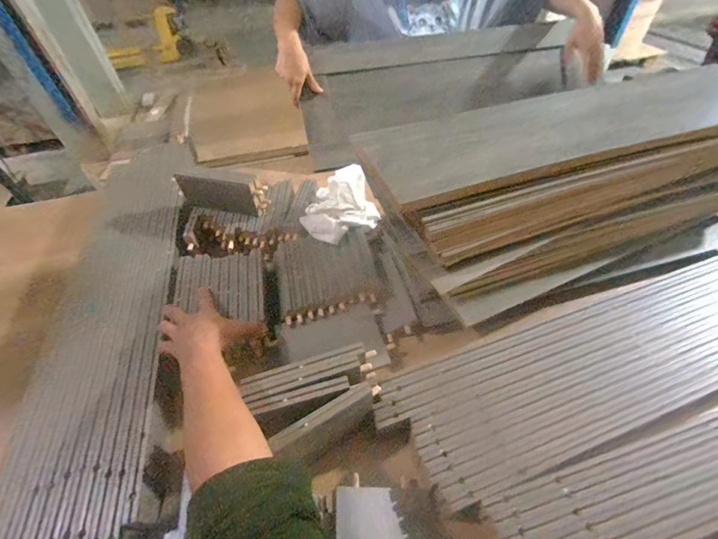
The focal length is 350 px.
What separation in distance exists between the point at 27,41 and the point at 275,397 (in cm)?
210.1

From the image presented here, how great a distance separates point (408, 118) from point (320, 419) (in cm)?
82.4

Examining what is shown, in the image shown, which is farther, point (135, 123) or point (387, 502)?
point (135, 123)

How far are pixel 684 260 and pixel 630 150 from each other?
1.089ft

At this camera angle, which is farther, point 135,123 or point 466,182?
point 135,123

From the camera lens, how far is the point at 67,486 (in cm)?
38.6

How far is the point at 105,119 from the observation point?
2.166 metres

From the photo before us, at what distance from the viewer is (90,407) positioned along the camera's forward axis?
1.464 feet

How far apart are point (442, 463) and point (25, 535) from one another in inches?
17.38

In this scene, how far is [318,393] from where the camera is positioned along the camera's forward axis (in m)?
0.402

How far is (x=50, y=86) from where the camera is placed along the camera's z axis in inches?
66.19

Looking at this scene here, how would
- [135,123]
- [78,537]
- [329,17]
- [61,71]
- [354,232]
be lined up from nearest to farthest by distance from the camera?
[78,537] → [354,232] → [329,17] → [61,71] → [135,123]

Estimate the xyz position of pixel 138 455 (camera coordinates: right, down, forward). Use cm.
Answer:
(-26.1, 22.0, 41.1)

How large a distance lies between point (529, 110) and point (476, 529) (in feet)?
1.799

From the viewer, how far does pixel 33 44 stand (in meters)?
1.562

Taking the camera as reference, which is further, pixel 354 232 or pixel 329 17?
pixel 329 17

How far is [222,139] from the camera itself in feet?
6.618

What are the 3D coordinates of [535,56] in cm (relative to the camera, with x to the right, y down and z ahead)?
(46.9, -56.6, 92.1)

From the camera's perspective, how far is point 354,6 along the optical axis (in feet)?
2.811

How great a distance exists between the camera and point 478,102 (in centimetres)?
91.5

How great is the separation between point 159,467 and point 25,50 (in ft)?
6.761

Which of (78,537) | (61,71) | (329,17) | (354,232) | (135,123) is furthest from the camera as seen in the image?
(135,123)

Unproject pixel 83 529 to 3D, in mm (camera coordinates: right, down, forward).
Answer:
(-286, 270, 360)
